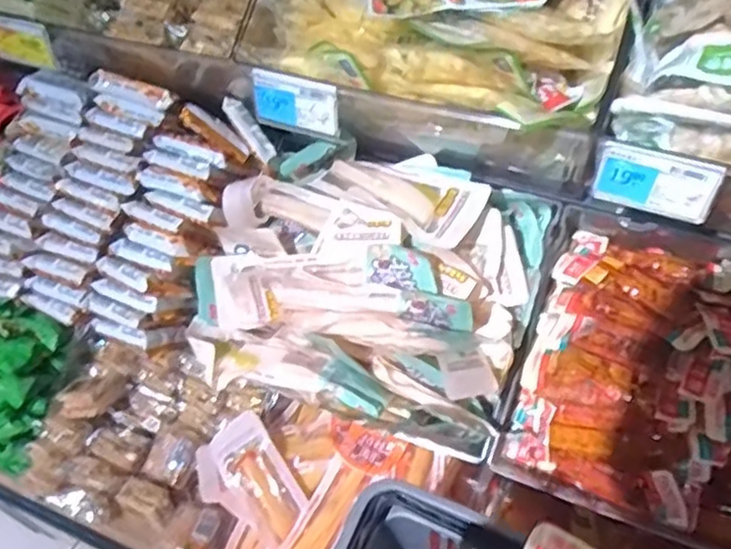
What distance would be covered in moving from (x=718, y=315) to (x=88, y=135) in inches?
24.81

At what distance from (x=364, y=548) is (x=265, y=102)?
37.4 centimetres

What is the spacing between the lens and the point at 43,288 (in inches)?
27.12

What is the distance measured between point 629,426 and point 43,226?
1.996 feet

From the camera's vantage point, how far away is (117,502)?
0.813 meters

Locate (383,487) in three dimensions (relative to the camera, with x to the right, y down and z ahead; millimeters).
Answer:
(15, 174, 545)

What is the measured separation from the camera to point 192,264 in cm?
66.1

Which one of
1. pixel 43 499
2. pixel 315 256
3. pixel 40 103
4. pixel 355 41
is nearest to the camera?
pixel 355 41

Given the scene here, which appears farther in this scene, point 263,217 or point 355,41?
point 263,217

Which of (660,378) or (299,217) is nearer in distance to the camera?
(660,378)

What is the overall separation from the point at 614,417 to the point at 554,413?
0.054 meters

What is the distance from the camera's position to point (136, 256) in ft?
2.168

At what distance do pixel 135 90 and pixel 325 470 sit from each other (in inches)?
18.40

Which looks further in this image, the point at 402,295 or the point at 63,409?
the point at 63,409

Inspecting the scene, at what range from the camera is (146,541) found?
2.684ft

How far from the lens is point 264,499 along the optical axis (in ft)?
2.540

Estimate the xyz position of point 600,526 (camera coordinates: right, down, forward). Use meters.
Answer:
(0.235, 0.253, 0.667)

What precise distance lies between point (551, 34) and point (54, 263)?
52.6 centimetres

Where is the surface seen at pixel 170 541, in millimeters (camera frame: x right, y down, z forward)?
(-234, 319, 797)

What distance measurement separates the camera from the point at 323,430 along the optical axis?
82.2 cm

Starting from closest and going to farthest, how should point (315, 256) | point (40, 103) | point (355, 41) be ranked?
point (355, 41) < point (315, 256) < point (40, 103)

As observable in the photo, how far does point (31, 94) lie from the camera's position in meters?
0.712

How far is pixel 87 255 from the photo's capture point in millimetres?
687
